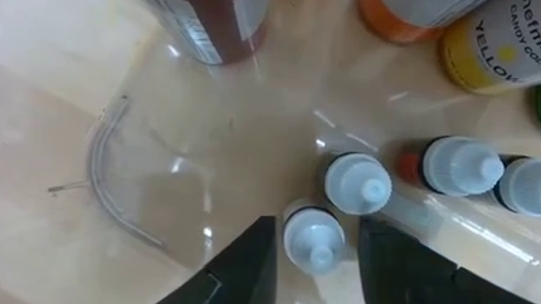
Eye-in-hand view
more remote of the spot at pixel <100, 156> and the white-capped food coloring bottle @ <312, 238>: the spot at pixel <100, 156>
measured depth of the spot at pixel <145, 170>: 15.2 centimeters
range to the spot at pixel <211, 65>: 15.1 centimeters
